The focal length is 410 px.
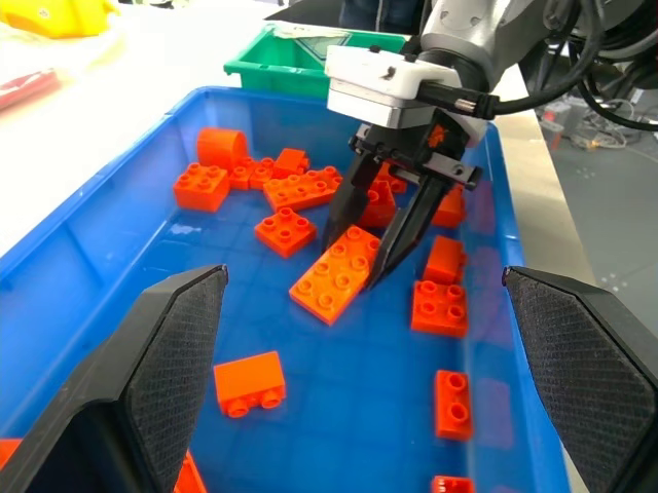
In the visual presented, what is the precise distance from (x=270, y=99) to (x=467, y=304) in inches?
8.26

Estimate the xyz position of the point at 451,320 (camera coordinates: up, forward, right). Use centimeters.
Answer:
(-3.9, 21.7, 6.6)

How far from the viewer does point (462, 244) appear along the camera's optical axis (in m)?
0.252

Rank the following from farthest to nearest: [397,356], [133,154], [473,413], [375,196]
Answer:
1. [375,196]
2. [133,154]
3. [397,356]
4. [473,413]

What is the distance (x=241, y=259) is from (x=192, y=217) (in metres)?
0.057

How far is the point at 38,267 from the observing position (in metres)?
0.184

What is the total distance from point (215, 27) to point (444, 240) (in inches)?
22.86

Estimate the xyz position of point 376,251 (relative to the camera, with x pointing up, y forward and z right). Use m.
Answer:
(-0.001, 0.242, 0.029)

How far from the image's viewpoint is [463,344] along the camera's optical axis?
0.705ft

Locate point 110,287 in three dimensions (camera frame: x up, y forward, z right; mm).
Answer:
(-22, 231, -126)

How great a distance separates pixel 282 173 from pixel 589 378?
26.8 cm

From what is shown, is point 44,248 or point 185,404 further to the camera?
point 44,248

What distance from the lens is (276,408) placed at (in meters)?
0.188

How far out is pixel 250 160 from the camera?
32.2 centimetres

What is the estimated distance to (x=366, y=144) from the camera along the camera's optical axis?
230 mm

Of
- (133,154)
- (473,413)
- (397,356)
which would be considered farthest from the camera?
(133,154)

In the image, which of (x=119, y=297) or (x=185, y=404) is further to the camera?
(x=119, y=297)

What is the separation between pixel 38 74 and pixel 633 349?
1.834ft

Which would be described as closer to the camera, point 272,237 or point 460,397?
point 460,397

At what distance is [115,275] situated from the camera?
23.6 cm

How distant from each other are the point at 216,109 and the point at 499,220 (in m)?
0.232

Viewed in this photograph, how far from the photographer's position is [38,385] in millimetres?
187

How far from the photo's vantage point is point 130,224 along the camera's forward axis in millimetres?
245
